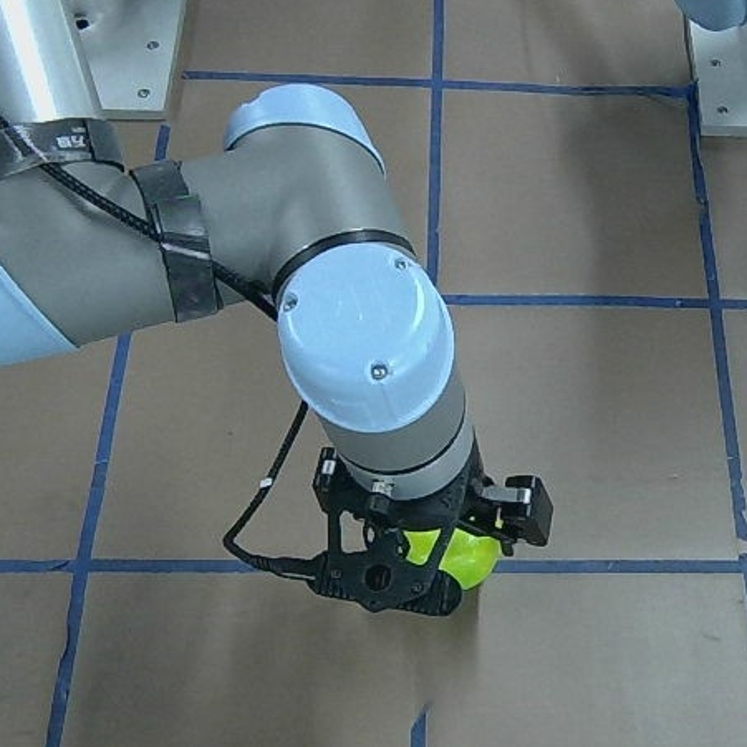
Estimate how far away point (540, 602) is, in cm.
84.0
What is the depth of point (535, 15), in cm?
114.4
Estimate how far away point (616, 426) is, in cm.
91.5
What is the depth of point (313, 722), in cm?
79.4
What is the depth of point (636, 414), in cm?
92.6
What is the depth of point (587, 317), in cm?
97.2
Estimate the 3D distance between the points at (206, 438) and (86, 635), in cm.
17.2
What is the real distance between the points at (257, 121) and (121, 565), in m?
0.40
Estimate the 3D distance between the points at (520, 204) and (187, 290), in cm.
50.7
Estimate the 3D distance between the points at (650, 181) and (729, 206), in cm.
7.5
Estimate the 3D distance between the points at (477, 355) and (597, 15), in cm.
41.0
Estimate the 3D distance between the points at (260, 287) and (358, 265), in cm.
8.6
